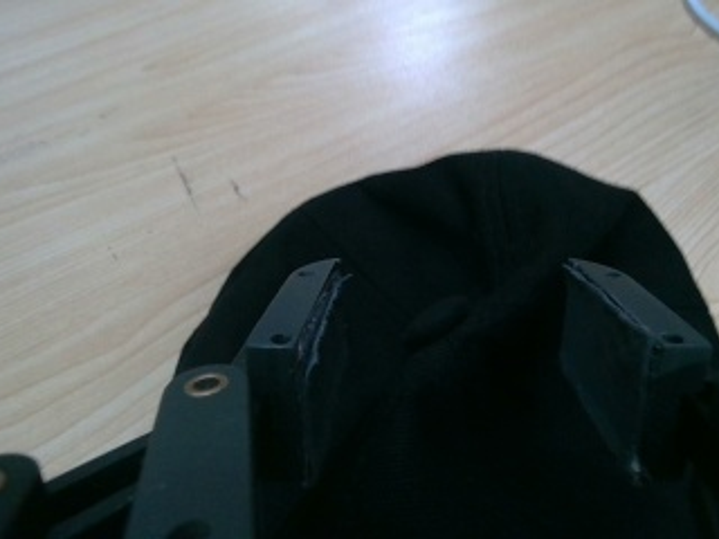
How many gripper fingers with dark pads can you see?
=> I can see two gripper fingers with dark pads.
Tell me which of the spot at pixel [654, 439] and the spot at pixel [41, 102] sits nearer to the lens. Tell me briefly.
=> The spot at pixel [654, 439].
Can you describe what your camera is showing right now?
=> My gripper's two dark fingers are open over a black fabric cap lying on a light wood-grain surface.
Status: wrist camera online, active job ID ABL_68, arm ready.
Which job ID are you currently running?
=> The active job ID is ABL_68.
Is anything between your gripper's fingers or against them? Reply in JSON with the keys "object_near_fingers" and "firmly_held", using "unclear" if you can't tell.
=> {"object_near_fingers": "black fabric cap", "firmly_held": "unclear"}
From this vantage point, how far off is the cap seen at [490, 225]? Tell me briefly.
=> 20.3 centimeters.
